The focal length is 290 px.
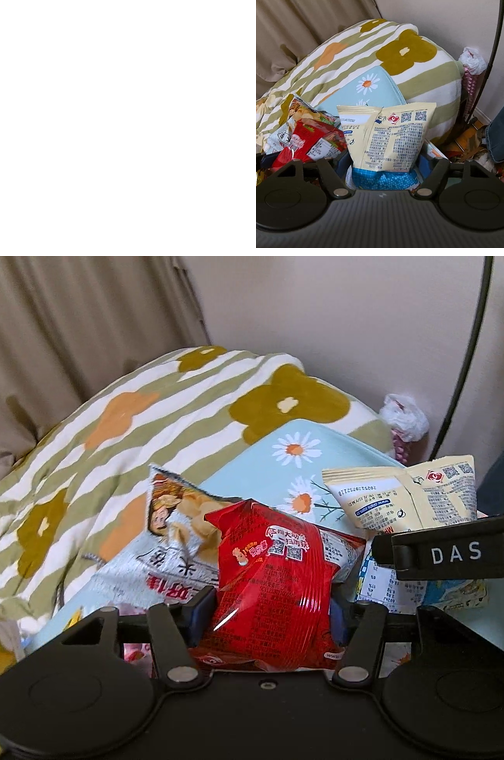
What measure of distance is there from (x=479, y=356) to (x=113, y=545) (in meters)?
0.882

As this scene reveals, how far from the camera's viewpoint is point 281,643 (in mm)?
116

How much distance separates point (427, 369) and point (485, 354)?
0.592ft

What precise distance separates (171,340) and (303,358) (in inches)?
26.17

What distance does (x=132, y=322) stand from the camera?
0.982 metres

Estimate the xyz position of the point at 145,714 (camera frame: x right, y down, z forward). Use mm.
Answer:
(-22, 40, 44)

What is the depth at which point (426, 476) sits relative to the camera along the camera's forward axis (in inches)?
6.39

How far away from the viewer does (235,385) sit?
2.431 feet

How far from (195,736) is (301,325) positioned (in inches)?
39.50

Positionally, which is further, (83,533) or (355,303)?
(355,303)

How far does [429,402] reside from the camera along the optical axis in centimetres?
64.2

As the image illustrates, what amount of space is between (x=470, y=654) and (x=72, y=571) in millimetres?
623

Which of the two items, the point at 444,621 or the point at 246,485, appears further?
the point at 246,485

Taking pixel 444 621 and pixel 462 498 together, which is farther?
pixel 462 498

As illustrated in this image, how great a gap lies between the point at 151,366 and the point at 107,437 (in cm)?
44.8

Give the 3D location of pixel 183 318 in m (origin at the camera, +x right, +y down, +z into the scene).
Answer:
(-0.325, -0.873, 1.097)

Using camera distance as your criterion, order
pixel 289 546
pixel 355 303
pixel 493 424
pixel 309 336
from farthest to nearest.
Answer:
1. pixel 309 336
2. pixel 355 303
3. pixel 493 424
4. pixel 289 546

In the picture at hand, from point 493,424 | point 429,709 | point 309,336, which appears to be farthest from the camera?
point 309,336

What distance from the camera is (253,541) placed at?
0.137 m

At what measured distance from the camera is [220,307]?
39.12 inches

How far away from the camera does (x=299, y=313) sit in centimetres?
76.3

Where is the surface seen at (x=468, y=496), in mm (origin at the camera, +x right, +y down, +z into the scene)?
(133, -9, 142)

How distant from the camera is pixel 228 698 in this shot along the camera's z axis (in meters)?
0.052
